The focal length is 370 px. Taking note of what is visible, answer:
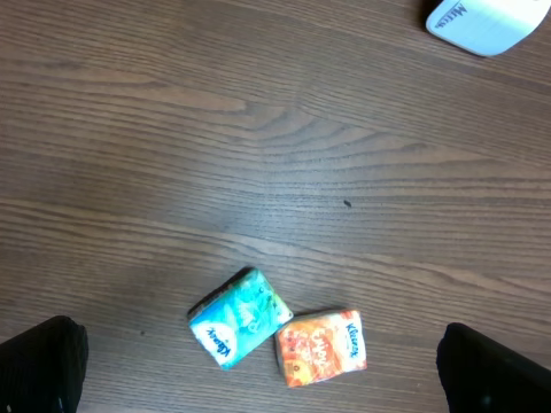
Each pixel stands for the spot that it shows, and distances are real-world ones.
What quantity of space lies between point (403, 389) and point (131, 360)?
0.26 m

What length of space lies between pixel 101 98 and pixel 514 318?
1.507 ft

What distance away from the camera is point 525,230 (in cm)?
40.3

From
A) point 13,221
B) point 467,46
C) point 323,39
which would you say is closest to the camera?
point 13,221

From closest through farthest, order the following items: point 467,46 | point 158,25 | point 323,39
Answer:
point 158,25 < point 323,39 < point 467,46

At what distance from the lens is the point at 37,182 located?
301 mm

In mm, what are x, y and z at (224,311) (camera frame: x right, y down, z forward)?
(-42, 87, 305)

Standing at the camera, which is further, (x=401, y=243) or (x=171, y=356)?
(x=401, y=243)

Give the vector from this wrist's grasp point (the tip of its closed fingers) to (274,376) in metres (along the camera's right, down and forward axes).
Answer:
(0.005, 0.122, 0.245)

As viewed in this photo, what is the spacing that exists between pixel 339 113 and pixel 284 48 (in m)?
0.08

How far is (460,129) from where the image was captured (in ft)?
1.28

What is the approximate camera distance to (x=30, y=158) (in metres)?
0.30

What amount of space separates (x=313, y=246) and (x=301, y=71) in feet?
0.54

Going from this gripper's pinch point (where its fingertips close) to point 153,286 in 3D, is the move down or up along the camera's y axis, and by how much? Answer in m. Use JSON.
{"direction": "down", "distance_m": 0.035}

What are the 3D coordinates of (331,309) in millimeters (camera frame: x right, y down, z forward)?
(52, 97, 353)

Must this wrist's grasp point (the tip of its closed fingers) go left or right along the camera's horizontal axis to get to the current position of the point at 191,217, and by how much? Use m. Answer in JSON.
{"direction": "left", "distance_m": 0.070}

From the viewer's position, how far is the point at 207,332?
0.993 ft

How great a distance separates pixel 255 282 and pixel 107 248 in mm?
130

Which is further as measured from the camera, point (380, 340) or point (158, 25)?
point (380, 340)

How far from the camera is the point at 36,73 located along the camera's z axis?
0.993 feet

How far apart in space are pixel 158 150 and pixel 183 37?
0.10 m

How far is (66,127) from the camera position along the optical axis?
1.006 feet

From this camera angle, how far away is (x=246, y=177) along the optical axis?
1.112 feet

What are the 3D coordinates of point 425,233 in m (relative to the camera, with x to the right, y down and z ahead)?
(0.149, 0.027, 0.377)

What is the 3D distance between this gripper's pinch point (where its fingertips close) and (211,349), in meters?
0.23

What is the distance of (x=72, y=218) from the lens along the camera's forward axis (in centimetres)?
30.6

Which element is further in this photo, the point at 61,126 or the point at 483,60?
the point at 483,60
